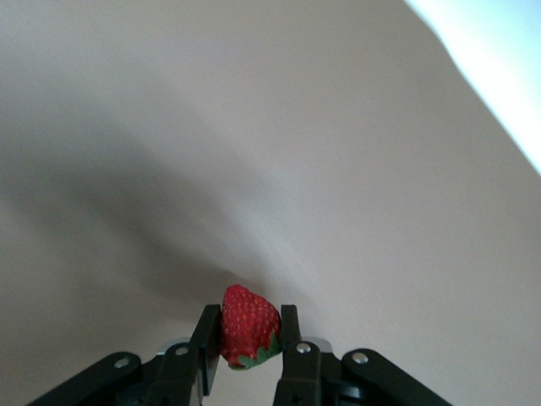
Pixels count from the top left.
what is distance of the strawberry @ (248, 325) to the camera
Answer in m.
0.136

Give an estimate of the distance between the spot at pixel (33, 261) and the strawberry @ (248, 325). Answer in m.
0.105

Distance of the spot at pixel (480, 240) from the lens? Answer in m.
0.209

So how far is the spot at pixel (176, 293) from the spot at pixel (480, 240)? Answer in m.
0.189

Camera-to-spot at pixel (176, 293) range? Answer in m.
0.166

Report the point-to-point distance between the spot at pixel (289, 22) and the spot at pixel (110, 157). Answer in m.
0.118

Which of the two, the spot at pixel (289, 22) or the spot at pixel (33, 261), is further from the camera?
spot at pixel (289, 22)

